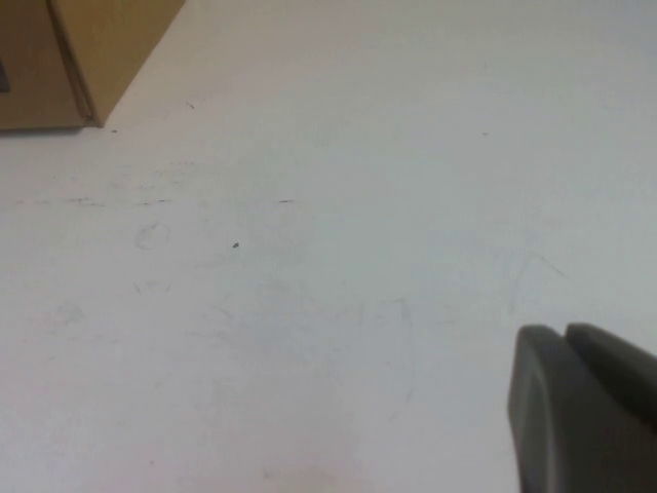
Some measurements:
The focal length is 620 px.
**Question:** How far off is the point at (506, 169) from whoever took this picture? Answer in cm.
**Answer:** about 38.9cm

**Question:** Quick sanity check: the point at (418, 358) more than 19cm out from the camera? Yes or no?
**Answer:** yes

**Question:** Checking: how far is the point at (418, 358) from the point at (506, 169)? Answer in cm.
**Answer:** about 16.3cm

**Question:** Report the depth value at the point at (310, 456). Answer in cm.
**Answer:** about 24.9cm

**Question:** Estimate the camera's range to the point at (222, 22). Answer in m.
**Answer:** about 0.627m

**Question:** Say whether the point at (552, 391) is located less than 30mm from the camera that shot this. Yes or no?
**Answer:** no

